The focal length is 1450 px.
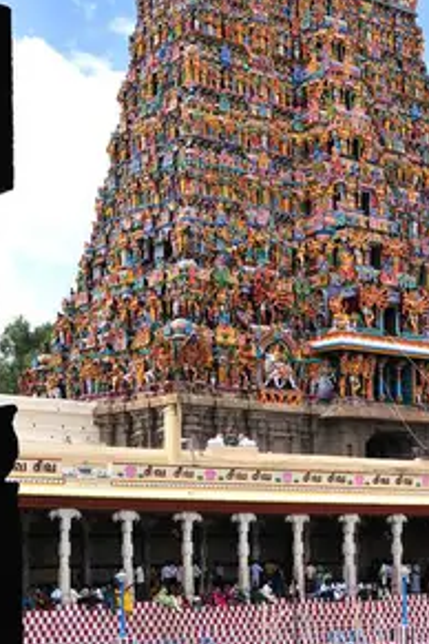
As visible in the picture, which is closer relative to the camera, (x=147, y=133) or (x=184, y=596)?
(x=184, y=596)

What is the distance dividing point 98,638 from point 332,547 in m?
20.9

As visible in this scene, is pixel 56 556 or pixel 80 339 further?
pixel 80 339

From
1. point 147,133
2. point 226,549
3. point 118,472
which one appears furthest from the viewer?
point 147,133

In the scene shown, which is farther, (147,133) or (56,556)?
(147,133)

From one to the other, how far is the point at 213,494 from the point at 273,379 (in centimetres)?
1008

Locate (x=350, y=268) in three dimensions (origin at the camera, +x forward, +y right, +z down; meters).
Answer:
(40.26, 3.77, -1.47)

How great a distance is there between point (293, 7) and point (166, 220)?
337 inches

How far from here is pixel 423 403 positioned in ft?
136

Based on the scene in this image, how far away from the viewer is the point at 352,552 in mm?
32510

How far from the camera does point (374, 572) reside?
36.1 meters

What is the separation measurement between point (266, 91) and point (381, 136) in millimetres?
4460

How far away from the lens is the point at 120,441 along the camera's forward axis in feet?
124

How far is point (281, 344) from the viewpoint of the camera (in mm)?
38994

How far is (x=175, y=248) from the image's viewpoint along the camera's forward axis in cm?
3785

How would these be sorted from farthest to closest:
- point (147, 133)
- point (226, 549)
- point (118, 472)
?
point (147, 133) > point (226, 549) > point (118, 472)

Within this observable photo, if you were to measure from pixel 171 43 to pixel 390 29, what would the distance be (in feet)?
27.7

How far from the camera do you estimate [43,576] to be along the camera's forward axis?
3000cm

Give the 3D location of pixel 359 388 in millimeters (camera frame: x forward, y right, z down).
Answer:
(39746, 3962, 1813)

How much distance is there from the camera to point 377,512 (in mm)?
32033

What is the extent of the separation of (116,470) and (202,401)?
9.56 m

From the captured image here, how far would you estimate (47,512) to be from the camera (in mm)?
28810

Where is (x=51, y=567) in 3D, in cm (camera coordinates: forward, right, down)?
(3022, -334, 505)
